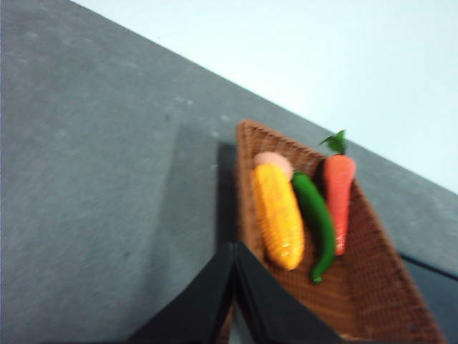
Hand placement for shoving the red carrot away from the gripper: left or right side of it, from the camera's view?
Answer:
left
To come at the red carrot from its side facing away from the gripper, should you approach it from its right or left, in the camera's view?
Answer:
right
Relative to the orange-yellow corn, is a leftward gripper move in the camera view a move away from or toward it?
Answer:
away from
